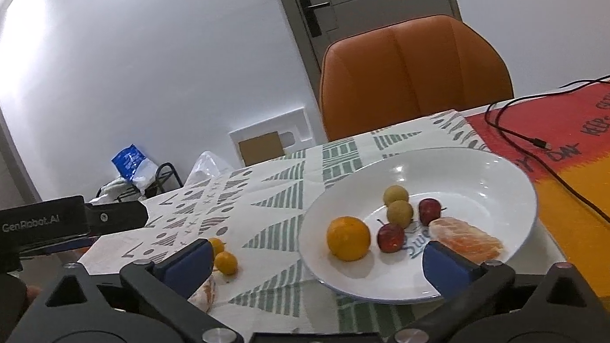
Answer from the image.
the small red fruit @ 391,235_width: 2.4 centimetres
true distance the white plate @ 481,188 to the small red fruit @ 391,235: 10.1 centimetres
